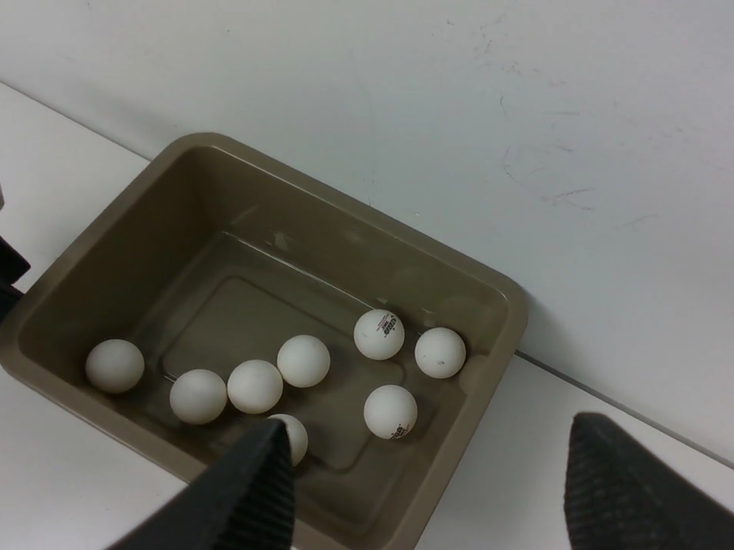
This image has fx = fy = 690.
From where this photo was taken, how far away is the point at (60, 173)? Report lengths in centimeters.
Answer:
About 65.5 centimeters.
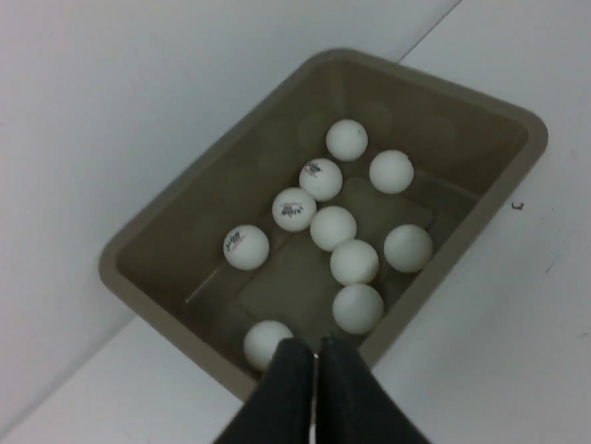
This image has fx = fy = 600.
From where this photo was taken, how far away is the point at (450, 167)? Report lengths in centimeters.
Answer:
About 53.1 centimeters.
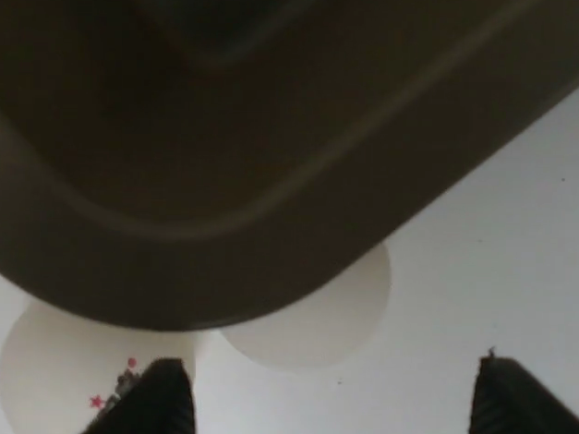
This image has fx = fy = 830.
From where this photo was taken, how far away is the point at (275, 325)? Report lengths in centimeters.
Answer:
About 19.2 centimeters.
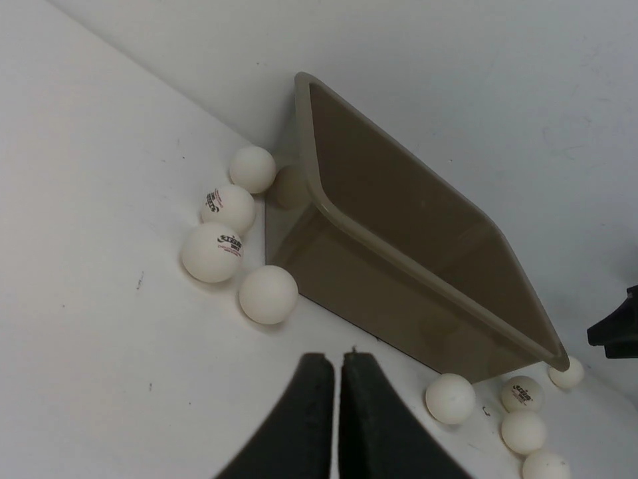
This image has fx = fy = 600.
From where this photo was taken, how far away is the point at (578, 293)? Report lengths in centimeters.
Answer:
About 77.5 centimeters.
